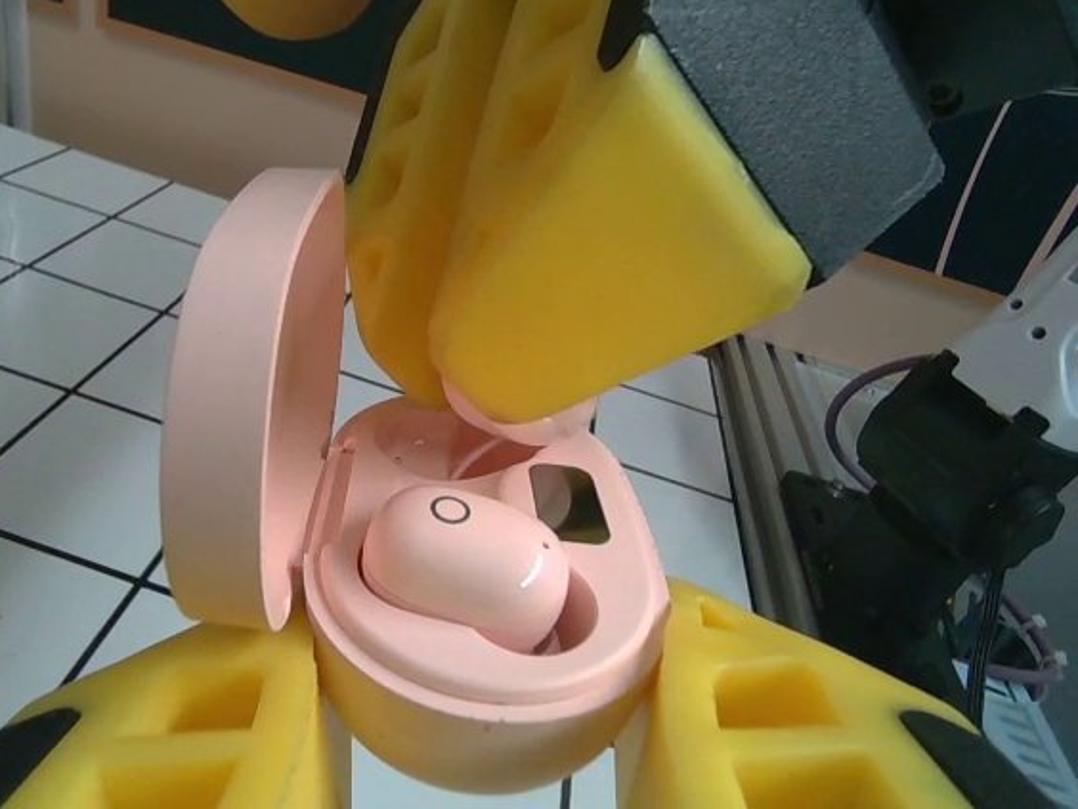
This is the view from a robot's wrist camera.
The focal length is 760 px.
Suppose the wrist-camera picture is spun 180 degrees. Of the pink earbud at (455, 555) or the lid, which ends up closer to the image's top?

the pink earbud

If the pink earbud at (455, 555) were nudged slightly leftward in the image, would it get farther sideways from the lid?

no

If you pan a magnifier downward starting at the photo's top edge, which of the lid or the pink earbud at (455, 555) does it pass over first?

the lid

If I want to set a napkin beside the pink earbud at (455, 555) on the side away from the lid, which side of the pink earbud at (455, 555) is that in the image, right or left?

right

